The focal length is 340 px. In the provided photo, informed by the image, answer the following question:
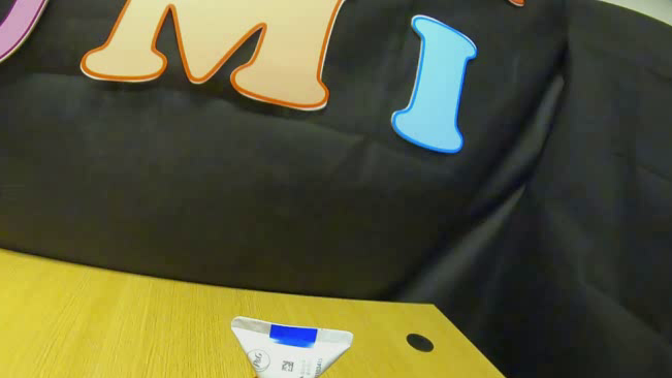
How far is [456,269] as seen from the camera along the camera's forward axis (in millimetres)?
746

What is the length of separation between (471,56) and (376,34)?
0.749 ft

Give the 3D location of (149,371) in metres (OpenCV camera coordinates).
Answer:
(-0.199, 0.219, 0.262)

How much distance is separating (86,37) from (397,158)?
0.553m

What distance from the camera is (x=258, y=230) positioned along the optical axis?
0.518m

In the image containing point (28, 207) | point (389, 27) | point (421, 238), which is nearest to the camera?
point (28, 207)

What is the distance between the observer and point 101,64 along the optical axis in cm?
34.3

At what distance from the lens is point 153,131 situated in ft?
1.329

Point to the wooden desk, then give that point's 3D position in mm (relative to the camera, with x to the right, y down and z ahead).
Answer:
(93, 354), at (-268, 200, 248)

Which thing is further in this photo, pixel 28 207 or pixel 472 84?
pixel 472 84

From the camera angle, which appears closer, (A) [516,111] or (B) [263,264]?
(B) [263,264]

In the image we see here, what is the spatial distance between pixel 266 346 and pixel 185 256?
0.426m

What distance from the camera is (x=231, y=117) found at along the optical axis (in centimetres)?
44.9

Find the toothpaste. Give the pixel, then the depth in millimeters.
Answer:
(290,356), 115 millimeters

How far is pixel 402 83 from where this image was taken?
0.553 metres

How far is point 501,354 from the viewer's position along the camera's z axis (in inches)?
25.43

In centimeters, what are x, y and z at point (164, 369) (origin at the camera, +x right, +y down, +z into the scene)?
(-18.6, 22.1, 27.5)

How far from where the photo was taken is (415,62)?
0.553 m

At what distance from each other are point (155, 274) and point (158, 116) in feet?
0.951
